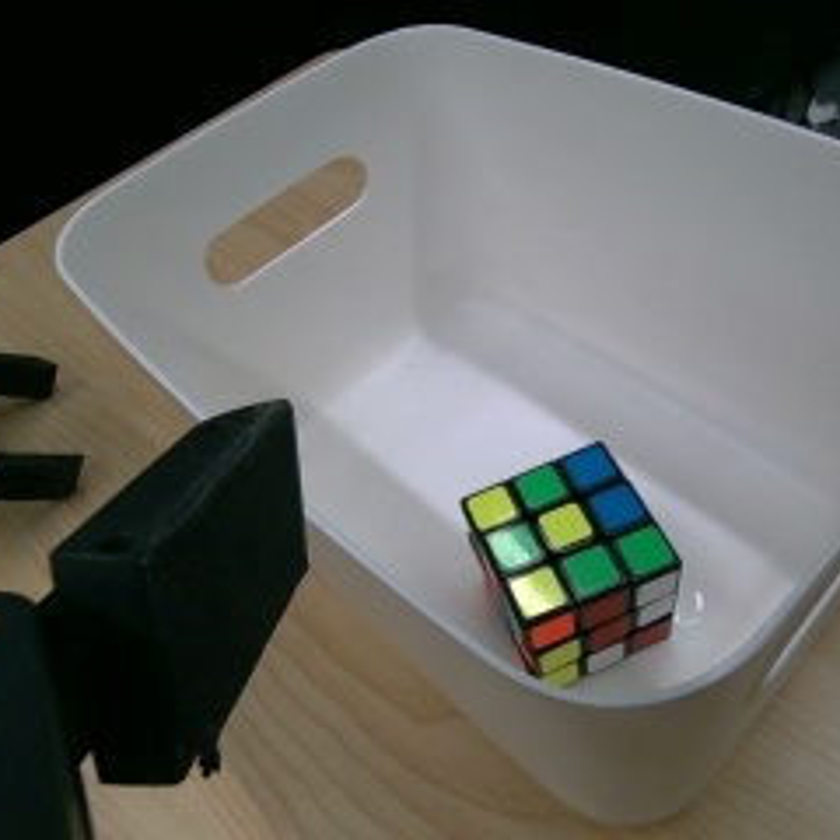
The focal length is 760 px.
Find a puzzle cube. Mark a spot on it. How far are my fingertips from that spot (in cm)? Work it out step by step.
Where the fingertips would meet: at (583, 478), depth ≈ 11.2 cm
Puzzle cube: at (572, 551), depth ≈ 25.0 cm
Forward = object depth − fingertip depth = 25.0 − 11.2 = 13.8 cm
Right of the fingertips ≈ 0.8 cm
Down from the fingertips ≈ 3.4 cm
Distance = √(forward² + right² + down²) = √(13.8² + 0.8² + 3.4²) = 14.2 cm
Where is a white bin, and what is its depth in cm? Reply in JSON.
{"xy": [621, 267], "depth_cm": 32.8}
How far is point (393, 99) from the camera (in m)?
0.327
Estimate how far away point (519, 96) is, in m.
0.307
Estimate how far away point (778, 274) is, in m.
0.270
